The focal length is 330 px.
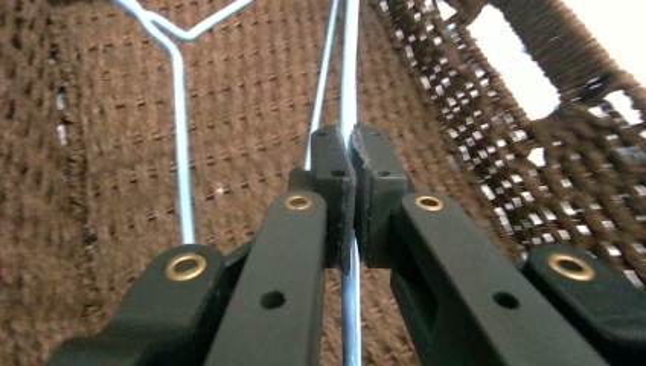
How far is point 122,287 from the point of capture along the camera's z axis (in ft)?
0.561

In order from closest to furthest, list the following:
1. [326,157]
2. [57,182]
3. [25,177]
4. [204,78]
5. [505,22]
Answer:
[326,157], [25,177], [57,182], [505,22], [204,78]

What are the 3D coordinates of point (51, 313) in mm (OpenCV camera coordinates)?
(-103, 49, 124)

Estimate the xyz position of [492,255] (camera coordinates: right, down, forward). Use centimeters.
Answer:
(3.2, 1.4, 6.2)

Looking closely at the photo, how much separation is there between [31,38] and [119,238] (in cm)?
11.9

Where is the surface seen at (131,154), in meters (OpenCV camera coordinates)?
(-0.115, -0.017, 0.198)

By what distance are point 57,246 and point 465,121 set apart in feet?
0.814

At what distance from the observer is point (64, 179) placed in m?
0.175

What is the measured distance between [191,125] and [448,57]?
0.182 metres

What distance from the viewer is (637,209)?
16.0 cm

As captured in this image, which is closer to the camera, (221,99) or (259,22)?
(221,99)

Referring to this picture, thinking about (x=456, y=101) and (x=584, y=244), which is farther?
(x=456, y=101)

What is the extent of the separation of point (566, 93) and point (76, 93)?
0.930 ft

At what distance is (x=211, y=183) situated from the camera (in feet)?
0.662

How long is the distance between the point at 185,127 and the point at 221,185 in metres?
0.045

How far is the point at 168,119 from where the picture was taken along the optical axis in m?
0.211

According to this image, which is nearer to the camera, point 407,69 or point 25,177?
point 25,177

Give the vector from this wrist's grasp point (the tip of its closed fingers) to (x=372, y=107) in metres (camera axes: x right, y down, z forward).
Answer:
(0.033, -0.053, 0.143)

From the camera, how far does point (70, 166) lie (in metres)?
0.186

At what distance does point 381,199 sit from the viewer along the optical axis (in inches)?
3.40

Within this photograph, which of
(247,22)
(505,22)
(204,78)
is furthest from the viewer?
(247,22)

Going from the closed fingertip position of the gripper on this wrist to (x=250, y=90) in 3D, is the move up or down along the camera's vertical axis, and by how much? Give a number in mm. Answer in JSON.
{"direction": "up", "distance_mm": 60}

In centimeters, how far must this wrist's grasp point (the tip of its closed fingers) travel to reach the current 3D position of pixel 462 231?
4.8

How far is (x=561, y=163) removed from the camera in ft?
0.607

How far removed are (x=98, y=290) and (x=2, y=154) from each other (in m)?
0.080

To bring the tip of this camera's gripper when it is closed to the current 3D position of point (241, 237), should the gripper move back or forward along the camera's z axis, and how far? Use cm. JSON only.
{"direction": "forward", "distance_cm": 8.6}

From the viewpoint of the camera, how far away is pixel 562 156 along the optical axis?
0.183 m
